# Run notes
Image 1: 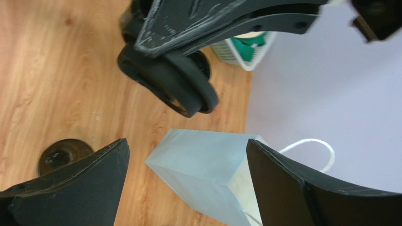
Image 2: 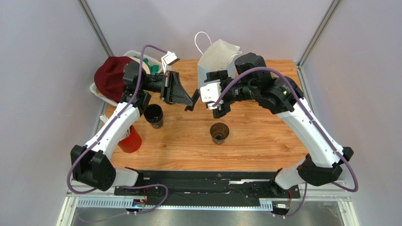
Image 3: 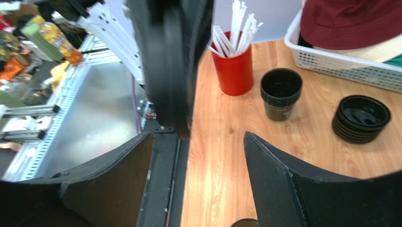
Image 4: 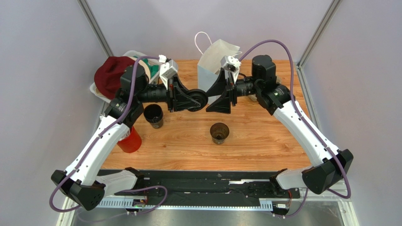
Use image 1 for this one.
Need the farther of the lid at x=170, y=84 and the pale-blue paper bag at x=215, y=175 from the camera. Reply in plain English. That's the pale-blue paper bag.
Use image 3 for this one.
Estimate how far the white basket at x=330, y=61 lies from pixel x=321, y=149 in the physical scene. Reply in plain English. roughly 8.8 inches
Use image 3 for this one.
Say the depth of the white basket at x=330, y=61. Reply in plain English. About 20.1 inches from the camera.
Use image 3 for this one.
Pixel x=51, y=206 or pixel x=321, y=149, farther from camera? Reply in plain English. Pixel x=321, y=149, I'd say.
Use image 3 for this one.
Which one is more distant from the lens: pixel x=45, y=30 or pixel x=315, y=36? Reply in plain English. pixel x=45, y=30
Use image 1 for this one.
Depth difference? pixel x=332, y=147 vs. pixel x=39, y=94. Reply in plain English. About 7.2 inches.
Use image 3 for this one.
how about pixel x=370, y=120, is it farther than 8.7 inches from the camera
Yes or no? Yes.
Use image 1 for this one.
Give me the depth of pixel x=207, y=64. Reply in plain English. Maybe 23.2 inches.
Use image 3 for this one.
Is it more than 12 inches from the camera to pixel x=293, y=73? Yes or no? Yes.
